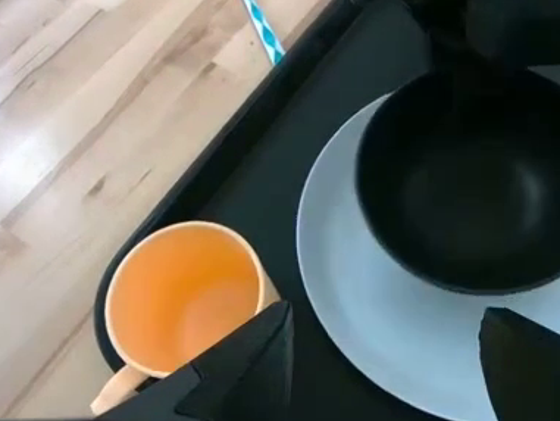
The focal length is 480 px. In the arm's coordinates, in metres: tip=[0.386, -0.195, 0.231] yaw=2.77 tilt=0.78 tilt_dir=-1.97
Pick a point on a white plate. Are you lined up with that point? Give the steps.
White plate: at (400, 324)
Going straight down, the gripper lands at: (350, 414)
Offset right in the image ≈ 0.036 m
Offset up in the image ≈ 0.059 m
Image right, in the arm's axes = (cos(yaw), sin(yaw)) = (cos(2.77), sin(2.77)) = (-0.932, 0.363)
Image up, in the arm's axes = (-sin(yaw), cos(yaw)) = (-0.363, -0.932)
Move = offset right · image right + offset up · image up = 0.036 · (-0.932, 0.363) + 0.059 · (-0.363, -0.932) = (-0.055, -0.042) m
Target = tip + move = (0.386, -0.195) + (-0.055, -0.042) = (0.331, -0.237) m
Distance to move = √((-0.055)² + (-0.042)²) = 0.069 m
Lined up (within 0.02 m)? 0.069 ≥ 0.02, so no
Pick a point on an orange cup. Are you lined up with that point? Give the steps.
Orange cup: at (190, 287)
Going straight down, the gripper lands at: (350, 414)
Offset right in the image ≈ -0.111 m
Offset up in the image ≈ 0.079 m
Image right, in the arm's axes = (cos(yaw), sin(yaw)) = (cos(2.77), sin(2.77)) = (-0.932, 0.363)
Image up, in the arm's axes = (-sin(yaw), cos(yaw)) = (-0.363, -0.932)
Move = offset right · image right + offset up · image up = -0.111 · (-0.932, 0.363) + 0.079 · (-0.363, -0.932) = (0.075, -0.114) m
Target = tip + move = (0.386, -0.195) + (0.075, -0.114) = (0.461, -0.309) m
Distance to move = √(0.075² + (-0.114)²) = 0.136 m
Lined up (within 0.02 m)? 0.136 ≥ 0.02, so no
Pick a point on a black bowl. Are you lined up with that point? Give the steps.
Black bowl: at (488, 168)
Going straight down, the gripper lands at: (350, 414)
Offset right in the image ≈ 0.101 m
Offset up in the image ≈ 0.167 m
Image right, in the arm's axes = (cos(yaw), sin(yaw)) = (cos(2.77), sin(2.77)) = (-0.932, 0.363)
Image up, in the arm's axes = (-sin(yaw), cos(yaw)) = (-0.363, -0.932)
Move = offset right · image right + offset up · image up = 0.101 · (-0.932, 0.363) + 0.167 · (-0.363, -0.932) = (-0.155, -0.119) m
Target = tip + move = (0.386, -0.195) + (-0.155, -0.119) = (0.231, -0.314) m
Distance to move = √((-0.155)² + (-0.119)²) = 0.195 m
Lined up (within 0.02 m)? 0.195 ≥ 0.02, so no
